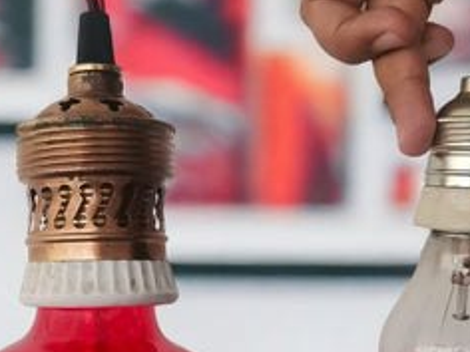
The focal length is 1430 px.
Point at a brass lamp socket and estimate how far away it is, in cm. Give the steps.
Position in the image: (96, 197)
Edge pixels: (92, 64), (98, 305)
Size in the image = sqrt((98 - 92)^2 + (305 - 64)^2) = 241 px
Real size: about 6.8 cm
Distance from the camera = focal length * real size / size in the image = 1430 * 6.8 / 241 = 40.3 cm
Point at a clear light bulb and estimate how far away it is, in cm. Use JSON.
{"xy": [467, 271], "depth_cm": 41.1}
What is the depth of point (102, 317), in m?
0.41
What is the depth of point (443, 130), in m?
0.40
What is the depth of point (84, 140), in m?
0.40
